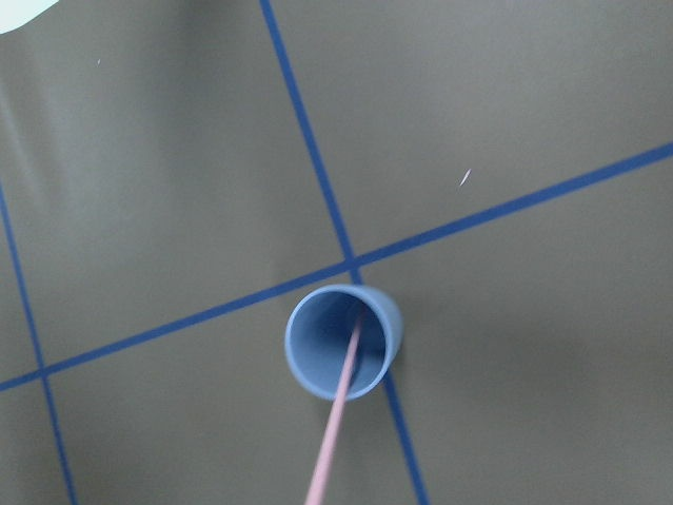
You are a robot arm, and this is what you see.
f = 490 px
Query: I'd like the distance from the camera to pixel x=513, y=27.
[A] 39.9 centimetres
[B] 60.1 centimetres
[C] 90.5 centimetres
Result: A
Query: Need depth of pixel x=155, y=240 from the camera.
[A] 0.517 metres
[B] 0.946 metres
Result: A
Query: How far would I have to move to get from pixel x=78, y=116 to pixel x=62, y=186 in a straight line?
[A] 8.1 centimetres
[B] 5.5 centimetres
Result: A
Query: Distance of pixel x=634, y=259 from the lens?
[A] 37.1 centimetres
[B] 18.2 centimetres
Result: A
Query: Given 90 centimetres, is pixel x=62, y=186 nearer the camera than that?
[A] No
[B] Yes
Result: B
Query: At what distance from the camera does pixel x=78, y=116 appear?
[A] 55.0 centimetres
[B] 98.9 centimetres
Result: A
